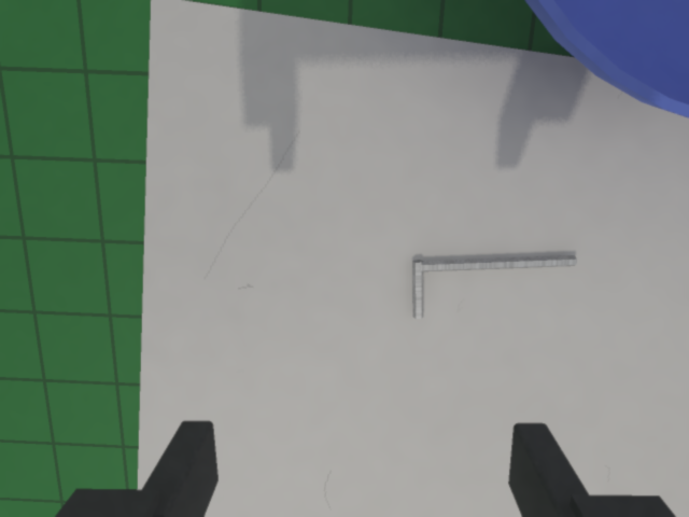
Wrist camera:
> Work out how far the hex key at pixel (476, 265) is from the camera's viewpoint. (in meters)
0.214
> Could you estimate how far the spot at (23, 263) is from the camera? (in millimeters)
224
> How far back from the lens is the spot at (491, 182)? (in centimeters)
20.8
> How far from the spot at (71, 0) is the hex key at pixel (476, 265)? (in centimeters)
19.4
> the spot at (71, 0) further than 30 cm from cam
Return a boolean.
False
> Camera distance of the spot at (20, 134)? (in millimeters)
209
